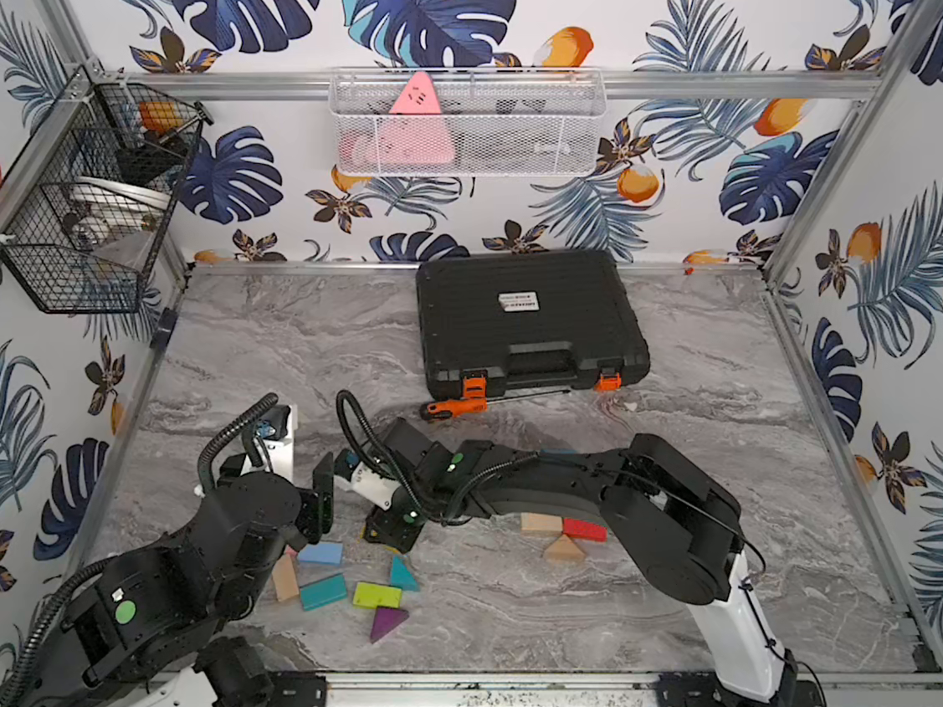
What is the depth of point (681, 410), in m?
1.042
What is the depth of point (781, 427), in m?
1.016
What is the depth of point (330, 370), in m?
1.092
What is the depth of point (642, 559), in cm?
52.7
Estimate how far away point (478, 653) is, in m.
0.807
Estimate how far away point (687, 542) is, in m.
0.523
